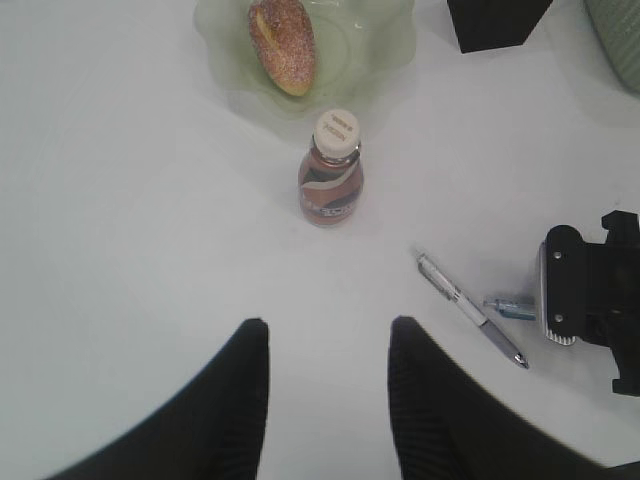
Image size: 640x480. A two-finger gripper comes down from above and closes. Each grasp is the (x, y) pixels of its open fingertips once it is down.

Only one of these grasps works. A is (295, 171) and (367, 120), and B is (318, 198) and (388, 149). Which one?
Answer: A

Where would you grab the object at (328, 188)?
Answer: [[294, 152], [373, 162]]

